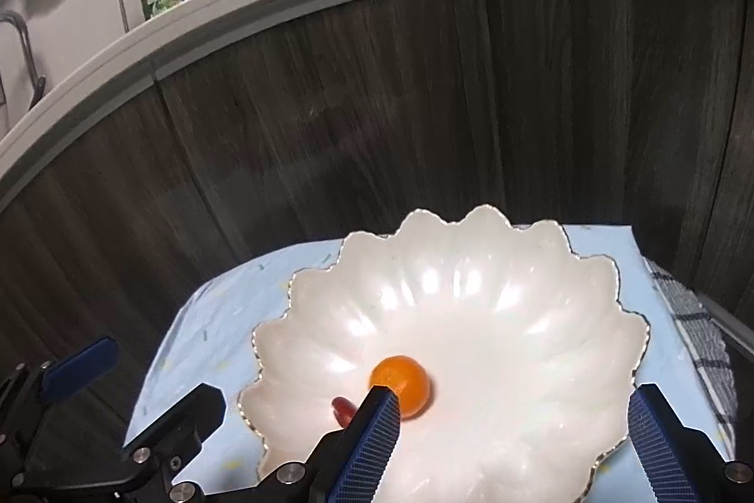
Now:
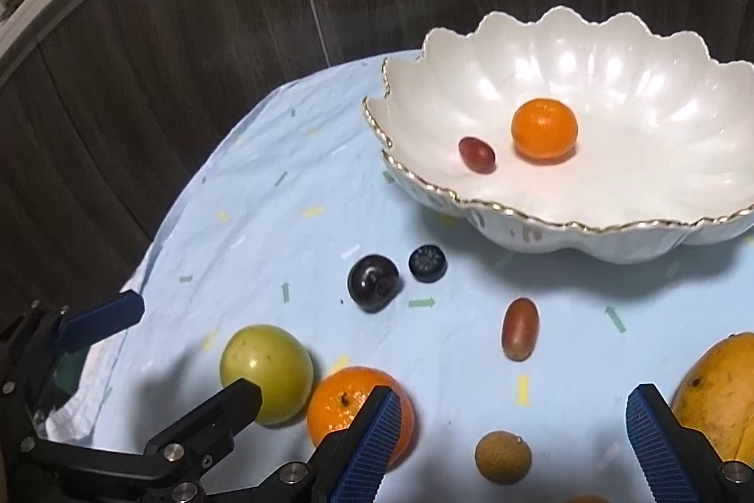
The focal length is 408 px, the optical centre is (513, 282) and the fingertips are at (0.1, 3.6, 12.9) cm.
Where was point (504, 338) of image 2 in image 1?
out of view
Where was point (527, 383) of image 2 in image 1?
out of view
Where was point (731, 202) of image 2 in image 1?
[570, 456]
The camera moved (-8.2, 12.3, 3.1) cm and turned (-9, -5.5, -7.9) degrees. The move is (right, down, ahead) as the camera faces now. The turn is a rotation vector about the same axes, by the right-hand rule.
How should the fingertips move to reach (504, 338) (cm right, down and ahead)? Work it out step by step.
In image 1: out of view, so can't triangulate
Depth by eye ≈ 19.2 cm
Right of the camera = (x − centre x) × depth ÷ focal length = (504 − 513) × 19.2 ÷ 408 = -0.4 cm
Down from the camera = (y − centre y) × depth ÷ focal length = (338 − 282) × 19.2 ÷ 408 = 2.6 cm
Offset = (right, down, depth) − fingertips = (-0.4, 2.6, 19.2) − (0.1, 3.6, 12.9) = (-0.5, -1.0, 6.3) cm
If I closed now, would that point be between the fingertips? no
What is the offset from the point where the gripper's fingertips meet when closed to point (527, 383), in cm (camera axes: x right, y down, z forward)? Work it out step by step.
In image 1: out of view, so can't triangulate
Depth by eye ≈ 18.6 cm
Right of the camera = (x − centre x) × depth ÷ focal length = (527 − 513) × 18.6 ÷ 408 = 0.6 cm
Down from the camera = (y − centre y) × depth ÷ focal length = (383 − 282) × 18.6 ÷ 408 = 4.6 cm
Offset = (right, down, depth) − fingertips = (0.6, 4.6, 18.6) − (0.1, 3.6, 12.9) = (0.5, 1.0, 5.7) cm
If I closed now, would that point be between the fingertips? no
